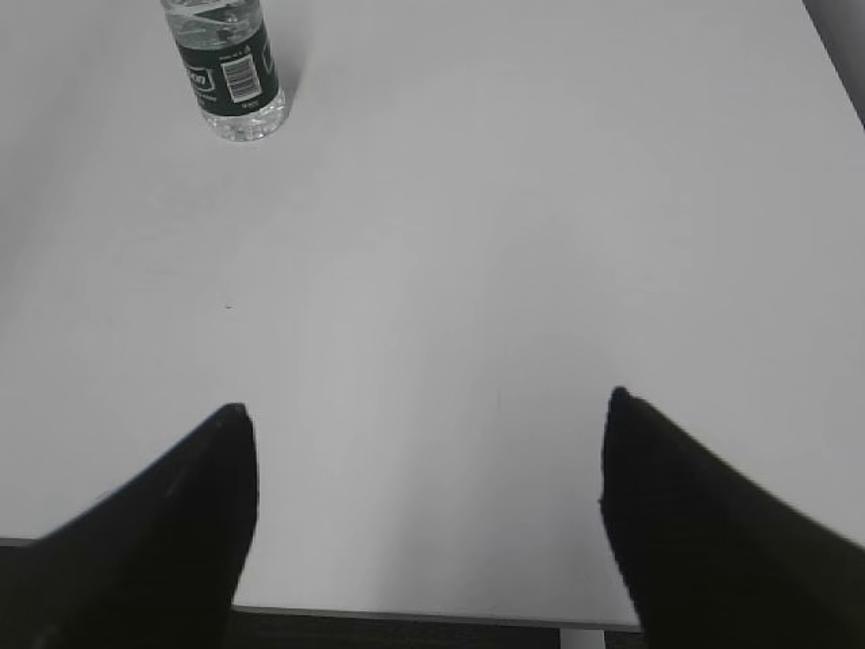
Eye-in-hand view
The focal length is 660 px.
(1) Still short of the bottle located at (230,76) after the jaws advance 72cm straight ahead?
Solution: no
(2) Is the bottle located at (230,76) left or right of the gripper, and by how much? In centimetres, please.
Solution: left 12.2cm
(3) As the gripper's camera sees it, which way, up or down, to aim at the bottle located at (230,76)?
Solution: up
